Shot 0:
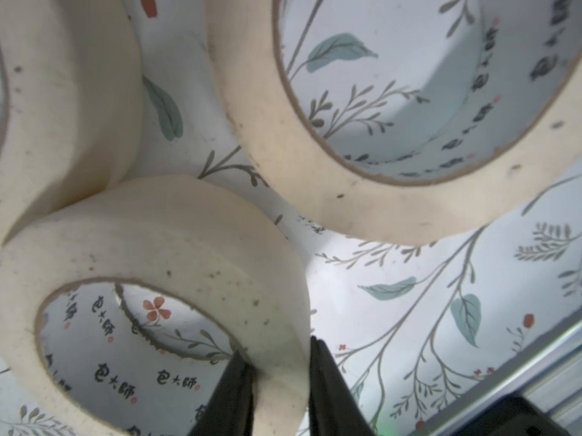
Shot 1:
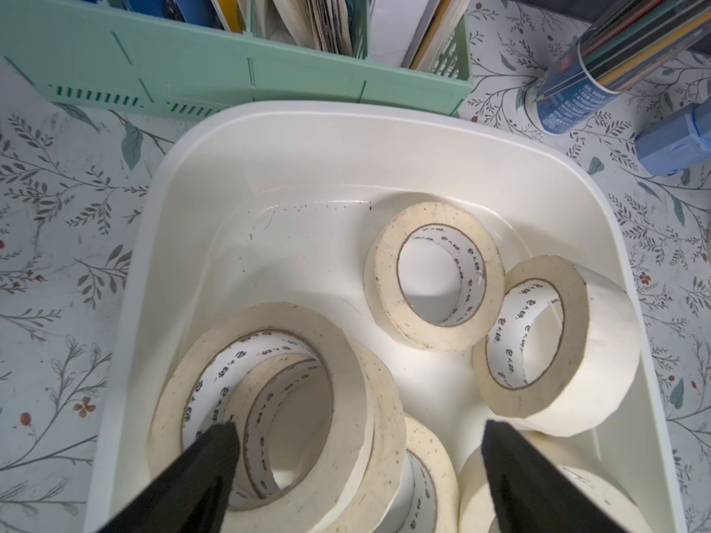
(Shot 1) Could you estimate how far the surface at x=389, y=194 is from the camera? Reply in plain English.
The surface at x=389, y=194 sits 0.283 metres from the camera.
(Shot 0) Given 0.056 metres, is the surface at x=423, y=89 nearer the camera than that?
no
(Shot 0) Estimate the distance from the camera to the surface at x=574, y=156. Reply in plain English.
The distance from the camera to the surface at x=574, y=156 is 0.077 metres.
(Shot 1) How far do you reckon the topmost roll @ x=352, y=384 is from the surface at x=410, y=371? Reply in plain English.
distance from the topmost roll @ x=352, y=384 to the surface at x=410, y=371 is roughly 0.122 metres
